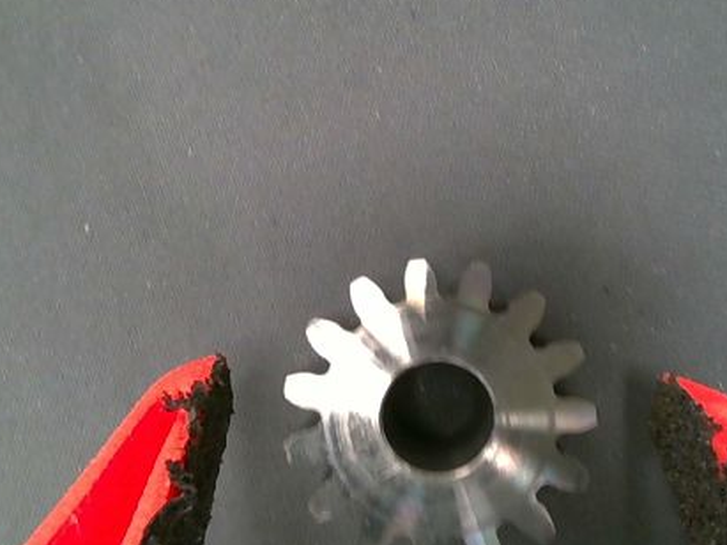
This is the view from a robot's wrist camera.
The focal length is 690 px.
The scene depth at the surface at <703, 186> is 11.6 cm.
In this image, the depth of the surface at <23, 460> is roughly 12.1 cm.
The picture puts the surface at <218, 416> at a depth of 9.6 cm.
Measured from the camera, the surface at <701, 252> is 11.6 cm away.
